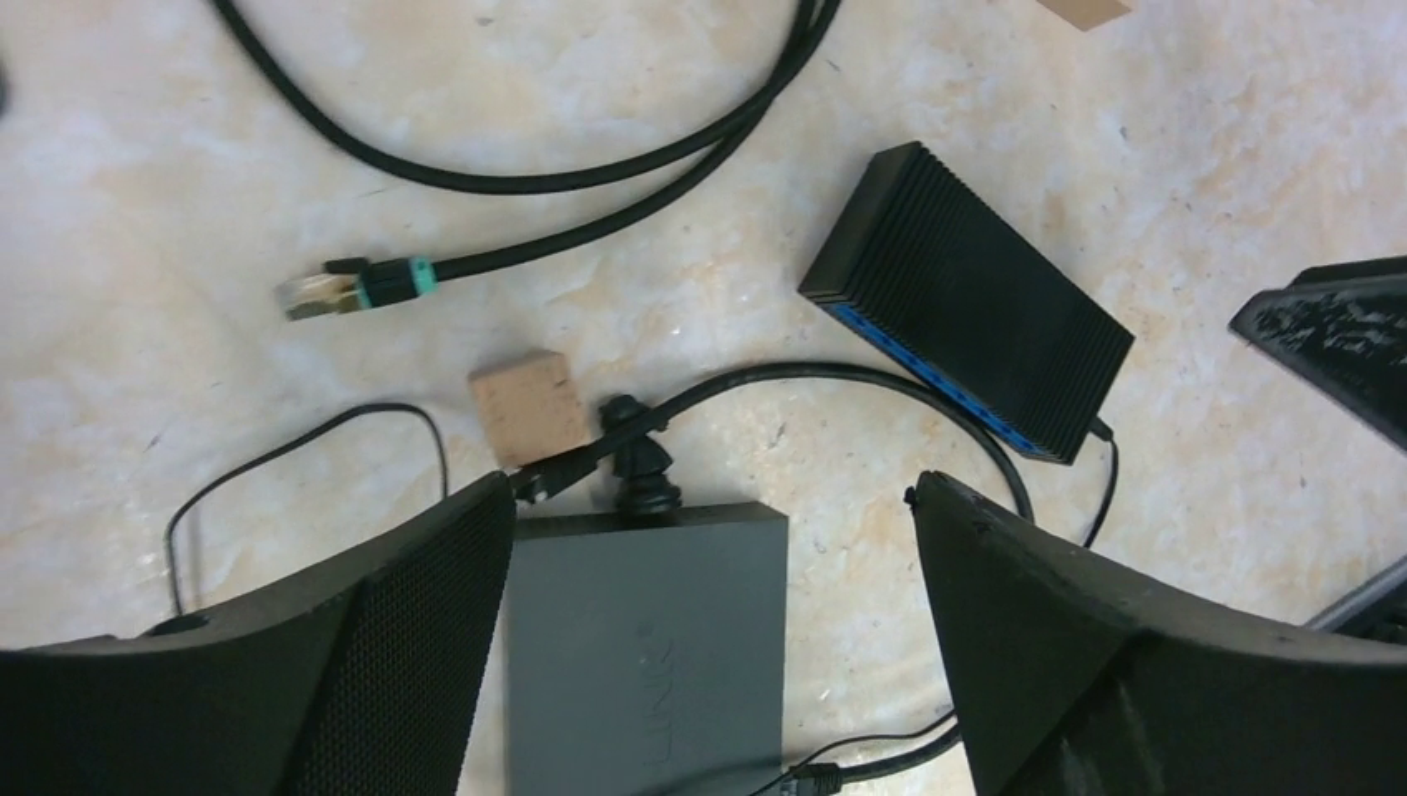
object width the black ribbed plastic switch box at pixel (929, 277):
6.9 centimetres
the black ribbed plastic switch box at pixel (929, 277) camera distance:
27.2 centimetres
